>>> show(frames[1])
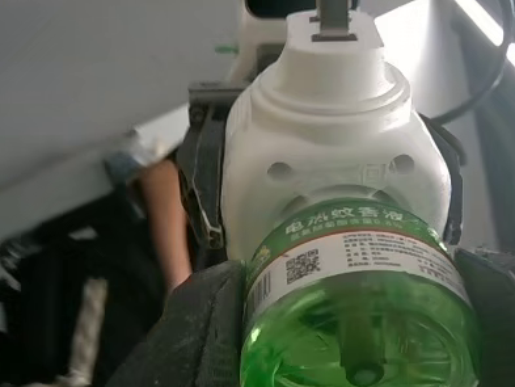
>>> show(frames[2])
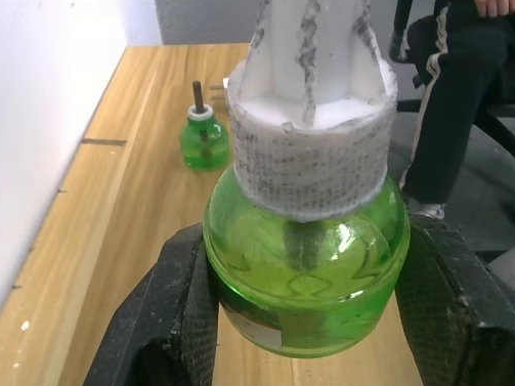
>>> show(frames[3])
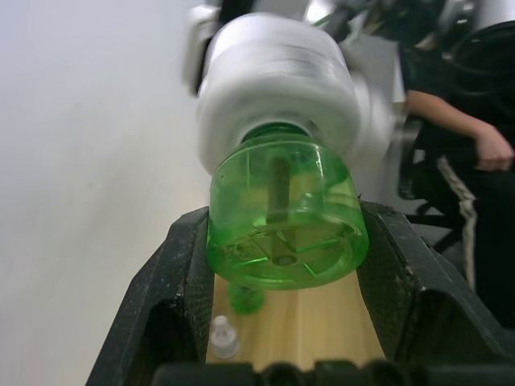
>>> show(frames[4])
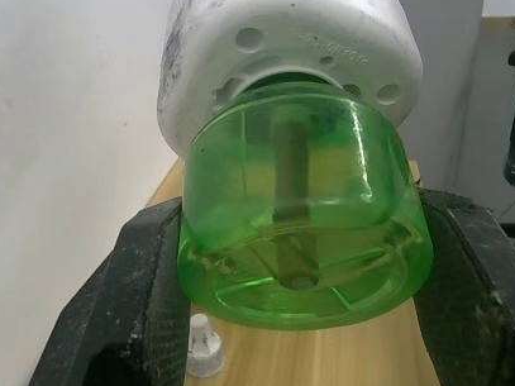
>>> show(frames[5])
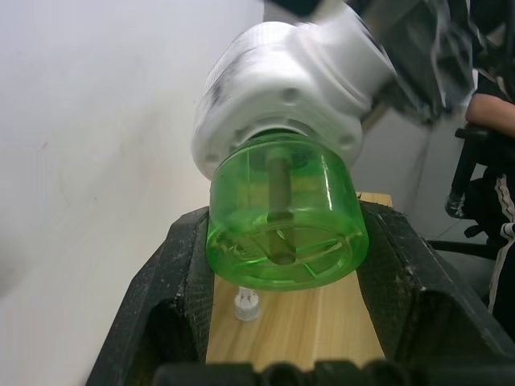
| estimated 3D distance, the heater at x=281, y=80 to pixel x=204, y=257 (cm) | 5.0 |
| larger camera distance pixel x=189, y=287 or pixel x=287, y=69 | pixel x=287, y=69 |
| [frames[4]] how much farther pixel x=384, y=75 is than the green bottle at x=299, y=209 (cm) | 2.5 |
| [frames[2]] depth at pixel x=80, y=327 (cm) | 26.4 |
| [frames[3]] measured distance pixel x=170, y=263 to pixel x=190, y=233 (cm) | 1.1 |
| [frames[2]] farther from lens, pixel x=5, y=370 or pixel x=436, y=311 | pixel x=5, y=370 |
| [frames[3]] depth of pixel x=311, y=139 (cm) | 8.2 |
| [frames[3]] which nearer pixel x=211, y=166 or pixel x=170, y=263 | pixel x=170, y=263 |
